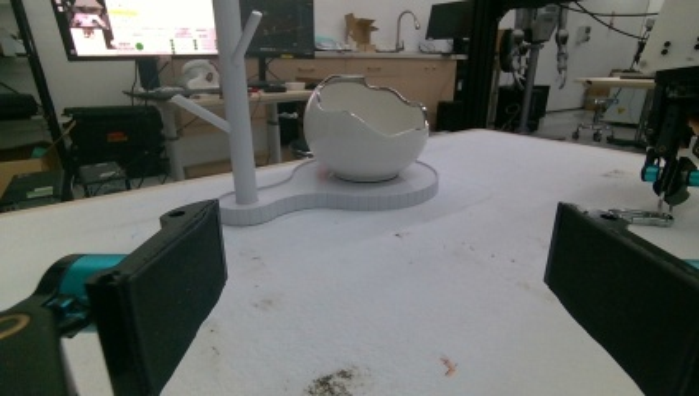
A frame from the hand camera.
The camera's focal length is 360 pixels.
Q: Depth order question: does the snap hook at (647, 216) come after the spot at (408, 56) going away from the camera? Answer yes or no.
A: No
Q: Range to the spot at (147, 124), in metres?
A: 2.255 metres
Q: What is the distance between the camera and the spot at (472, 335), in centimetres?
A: 18.9 centimetres
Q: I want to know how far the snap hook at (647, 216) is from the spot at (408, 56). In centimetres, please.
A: 291.4 centimetres
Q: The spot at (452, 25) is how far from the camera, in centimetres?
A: 298.0 centimetres
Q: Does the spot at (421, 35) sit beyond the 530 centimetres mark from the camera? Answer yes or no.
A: No
